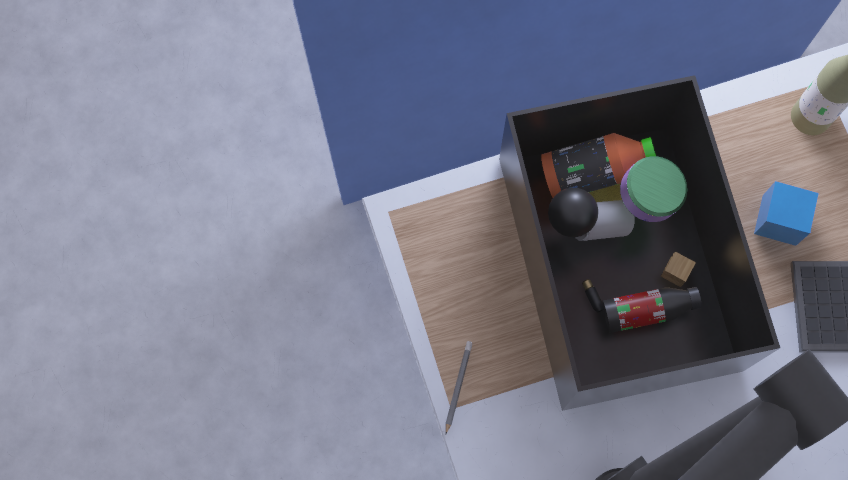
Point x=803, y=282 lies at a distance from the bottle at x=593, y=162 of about 0.3 metres.
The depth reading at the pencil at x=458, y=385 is 1.5 metres.
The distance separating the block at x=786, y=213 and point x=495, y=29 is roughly 0.6 metres.
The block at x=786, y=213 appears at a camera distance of 1.5 metres.
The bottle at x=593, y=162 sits 1.5 metres from the camera.
